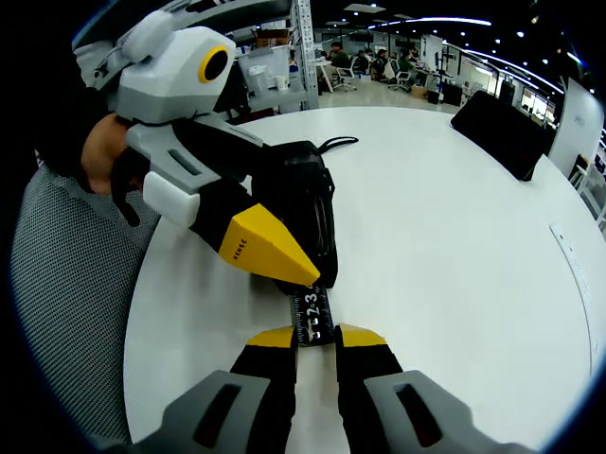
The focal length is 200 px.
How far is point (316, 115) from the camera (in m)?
0.387
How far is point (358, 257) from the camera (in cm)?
15.8
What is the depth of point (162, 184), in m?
0.071
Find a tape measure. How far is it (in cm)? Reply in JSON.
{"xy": [312, 319], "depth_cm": 11.3}
